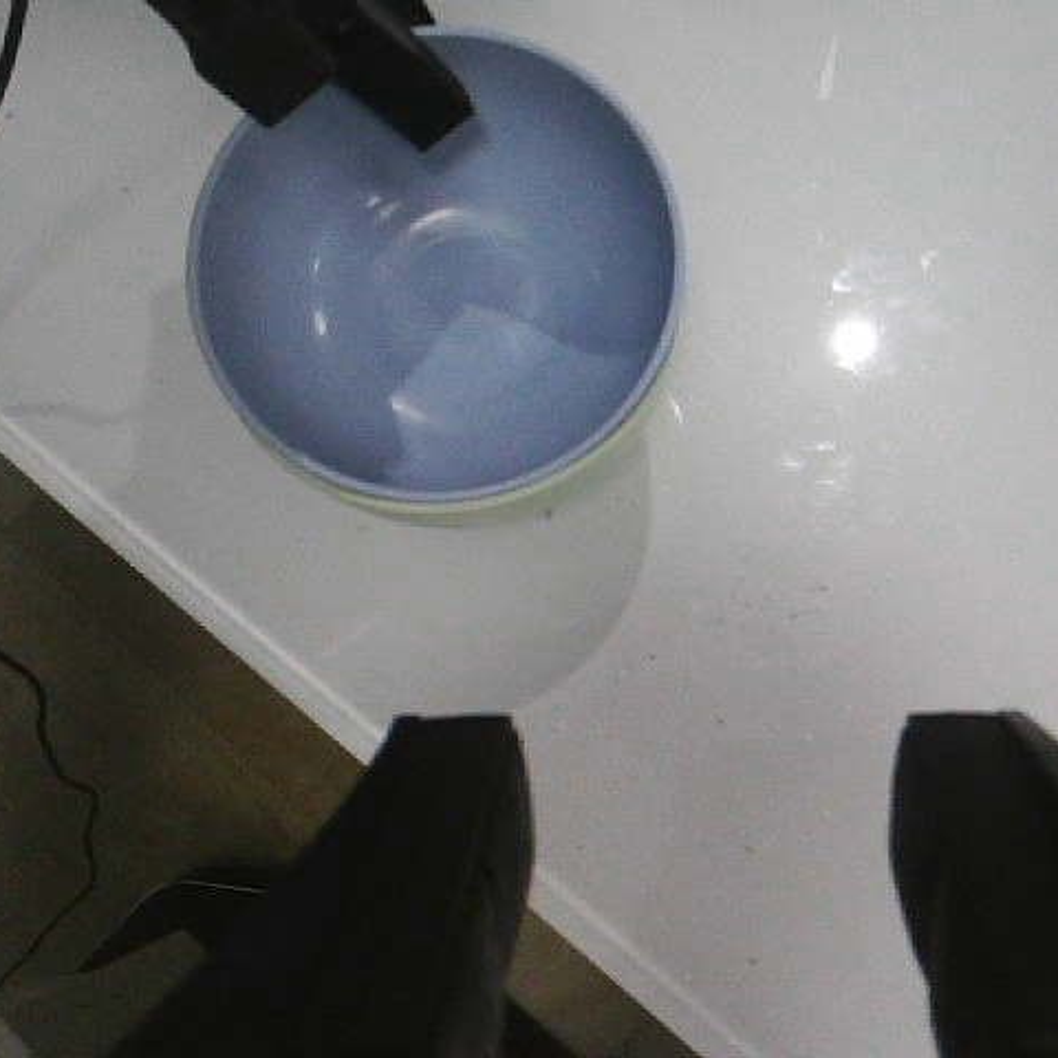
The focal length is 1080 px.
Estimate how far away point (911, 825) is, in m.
0.10
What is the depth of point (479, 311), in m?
0.36
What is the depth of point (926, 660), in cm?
33.5
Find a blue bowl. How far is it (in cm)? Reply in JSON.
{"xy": [439, 325], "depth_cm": 35.7}
